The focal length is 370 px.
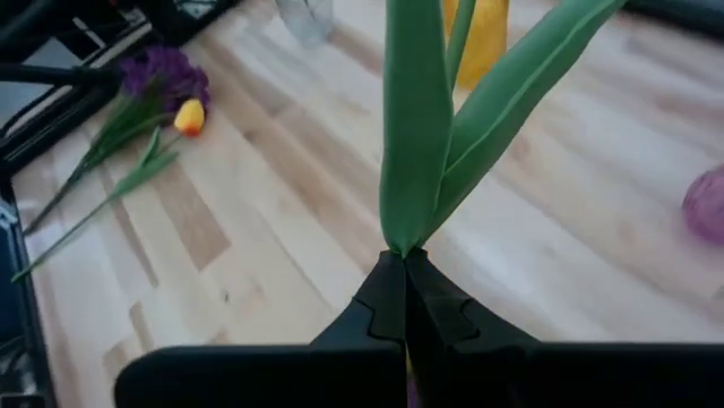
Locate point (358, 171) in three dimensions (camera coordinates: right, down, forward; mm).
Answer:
(-10, -37, 405)

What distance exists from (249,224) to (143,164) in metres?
0.220

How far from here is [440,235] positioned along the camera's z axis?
34.6 centimetres

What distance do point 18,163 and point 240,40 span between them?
414 millimetres

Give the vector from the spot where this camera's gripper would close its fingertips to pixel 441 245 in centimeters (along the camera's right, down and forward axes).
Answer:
(5.8, 1.8, 23.1)

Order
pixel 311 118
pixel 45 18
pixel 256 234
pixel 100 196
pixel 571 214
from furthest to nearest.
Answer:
pixel 45 18 → pixel 100 196 → pixel 311 118 → pixel 256 234 → pixel 571 214

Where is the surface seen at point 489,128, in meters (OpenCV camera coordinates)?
(0.038, -0.024, 0.114)

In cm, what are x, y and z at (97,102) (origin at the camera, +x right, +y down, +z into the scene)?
(-45.5, -17.3, 61.4)

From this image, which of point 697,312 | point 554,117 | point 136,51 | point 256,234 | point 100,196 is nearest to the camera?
point 697,312

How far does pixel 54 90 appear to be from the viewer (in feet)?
2.279

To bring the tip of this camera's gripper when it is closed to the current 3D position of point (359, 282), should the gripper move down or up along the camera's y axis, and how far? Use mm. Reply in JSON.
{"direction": "down", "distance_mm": 54}

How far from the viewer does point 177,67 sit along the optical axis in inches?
21.16

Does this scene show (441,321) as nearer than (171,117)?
Yes

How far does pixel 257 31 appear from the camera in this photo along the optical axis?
1.919ft

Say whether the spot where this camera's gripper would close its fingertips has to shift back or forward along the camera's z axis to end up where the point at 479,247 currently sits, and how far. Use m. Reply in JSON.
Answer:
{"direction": "forward", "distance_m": 0.220}

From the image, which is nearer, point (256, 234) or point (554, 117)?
point (554, 117)

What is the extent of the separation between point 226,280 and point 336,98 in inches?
9.97

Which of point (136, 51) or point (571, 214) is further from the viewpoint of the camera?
point (136, 51)

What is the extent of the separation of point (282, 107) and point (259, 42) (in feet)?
0.512

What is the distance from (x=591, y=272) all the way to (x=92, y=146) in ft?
2.195

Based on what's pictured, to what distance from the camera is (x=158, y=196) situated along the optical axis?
47.6 cm

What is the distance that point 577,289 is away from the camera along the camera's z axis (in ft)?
0.958

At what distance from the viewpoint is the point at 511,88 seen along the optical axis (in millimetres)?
116

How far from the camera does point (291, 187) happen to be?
0.421 m

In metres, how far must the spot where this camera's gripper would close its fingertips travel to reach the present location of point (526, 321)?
0.229

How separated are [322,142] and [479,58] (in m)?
0.194

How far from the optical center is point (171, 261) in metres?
0.421
